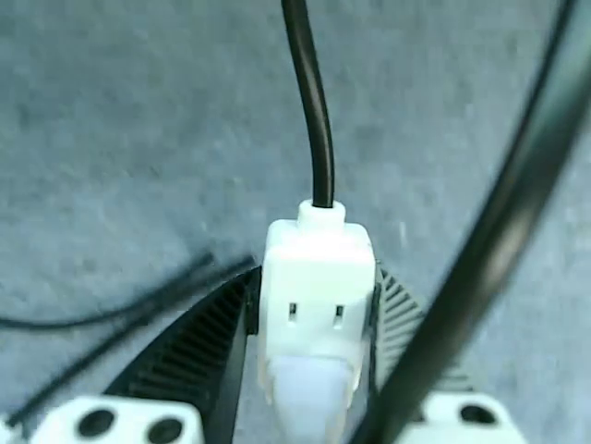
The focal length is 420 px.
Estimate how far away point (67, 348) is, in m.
0.179
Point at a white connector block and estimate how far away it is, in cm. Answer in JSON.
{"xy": [319, 264], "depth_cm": 11.0}
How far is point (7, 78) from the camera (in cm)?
15.5
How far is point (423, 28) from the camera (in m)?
0.152
